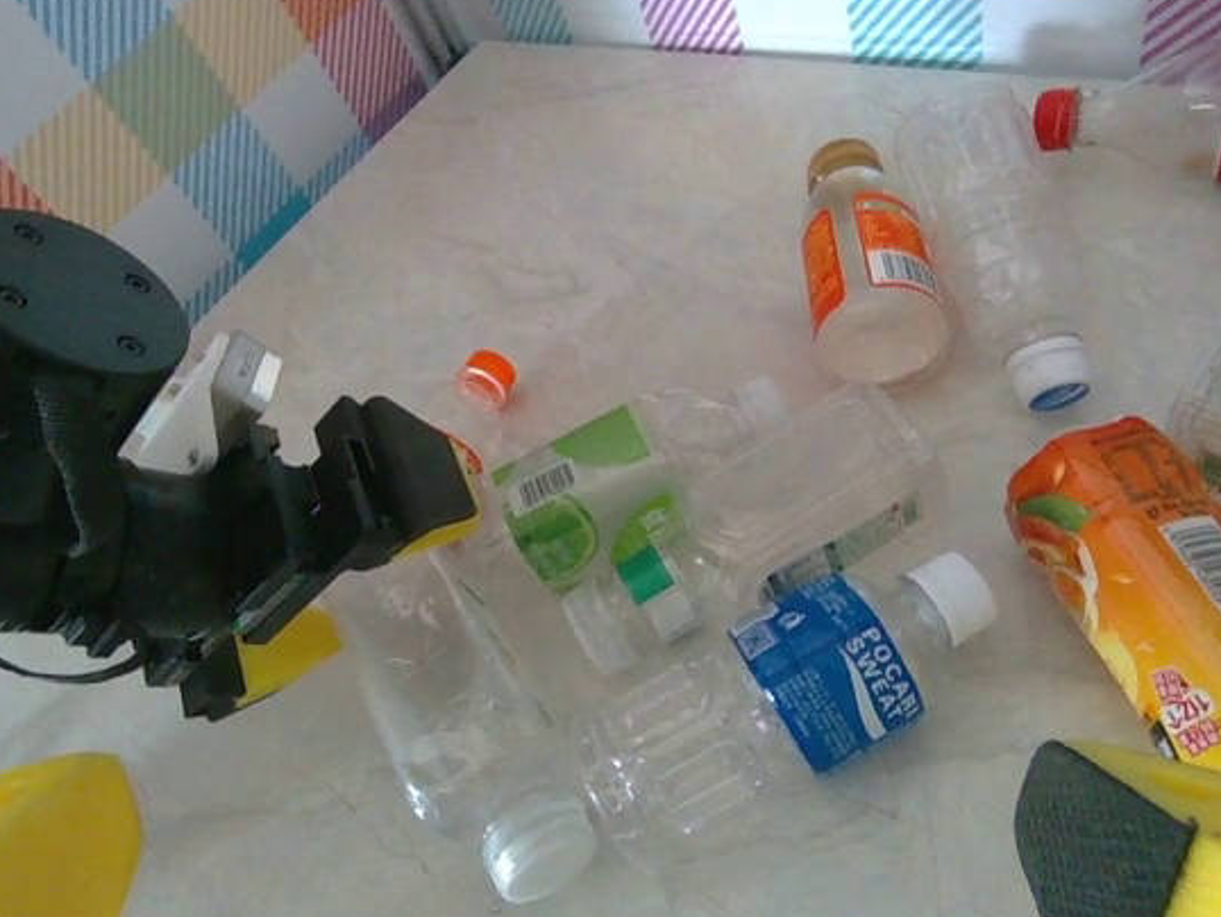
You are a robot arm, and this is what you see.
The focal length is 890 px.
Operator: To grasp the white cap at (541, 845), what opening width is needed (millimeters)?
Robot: 43 mm.
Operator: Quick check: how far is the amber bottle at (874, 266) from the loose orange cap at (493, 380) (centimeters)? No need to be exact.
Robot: 21 cm.
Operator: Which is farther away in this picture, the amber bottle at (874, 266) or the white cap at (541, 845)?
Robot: The amber bottle.
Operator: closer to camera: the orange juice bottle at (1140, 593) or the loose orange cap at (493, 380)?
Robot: The orange juice bottle.
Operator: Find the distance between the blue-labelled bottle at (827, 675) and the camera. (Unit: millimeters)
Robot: 304 mm.
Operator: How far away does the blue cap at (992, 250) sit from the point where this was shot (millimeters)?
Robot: 391 mm.
